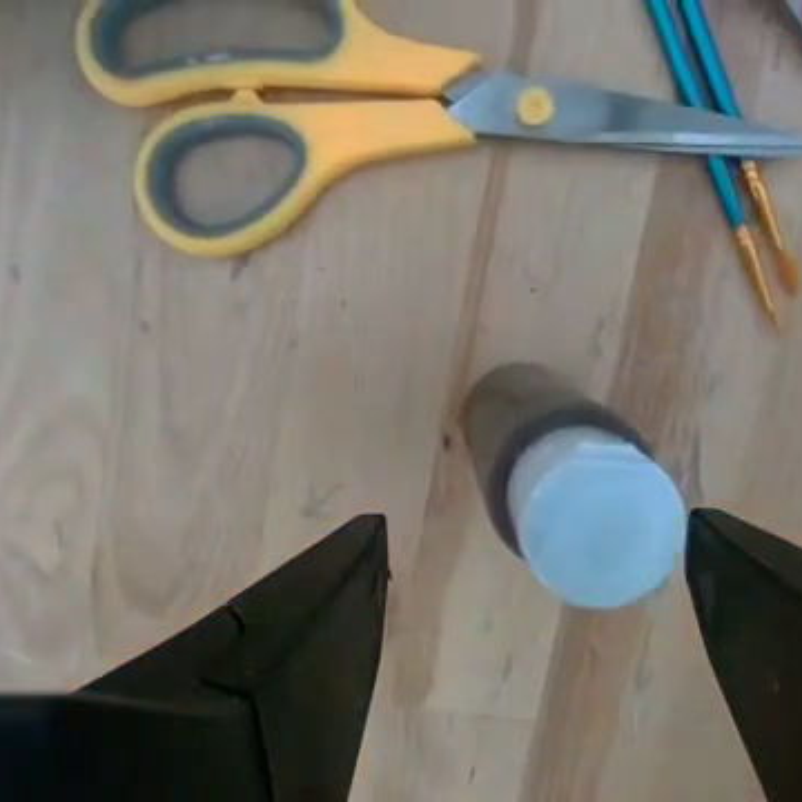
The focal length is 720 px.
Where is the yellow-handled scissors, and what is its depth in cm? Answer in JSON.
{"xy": [466, 101], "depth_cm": 19.1}
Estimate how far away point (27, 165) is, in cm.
19.0
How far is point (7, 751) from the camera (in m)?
0.035
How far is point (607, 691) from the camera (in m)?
0.232
